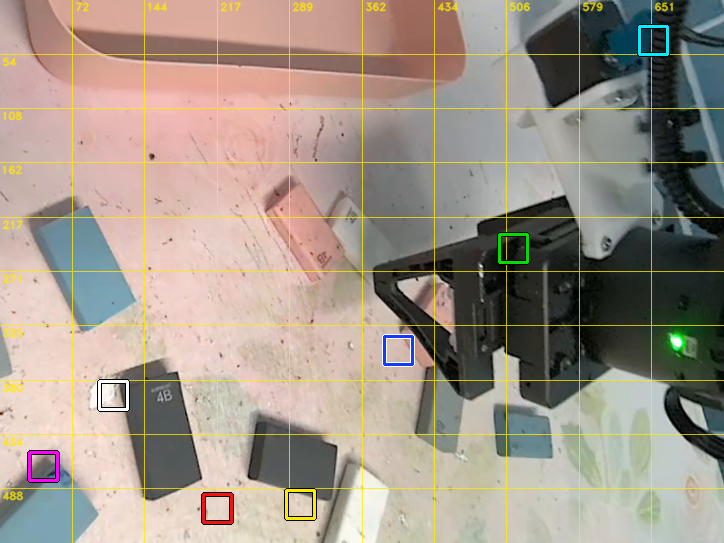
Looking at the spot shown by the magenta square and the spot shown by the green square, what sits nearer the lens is the spot shown by the magenta square.
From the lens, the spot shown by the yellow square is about thirty-three centimetres away.
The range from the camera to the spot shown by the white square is twenty-seven centimetres.
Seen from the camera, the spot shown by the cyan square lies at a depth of twenty-two centimetres.
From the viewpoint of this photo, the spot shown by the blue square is thirty-nine centimetres away.
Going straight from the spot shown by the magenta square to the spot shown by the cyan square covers twenty-five centimetres.
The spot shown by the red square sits twenty-nine centimetres from the camera.
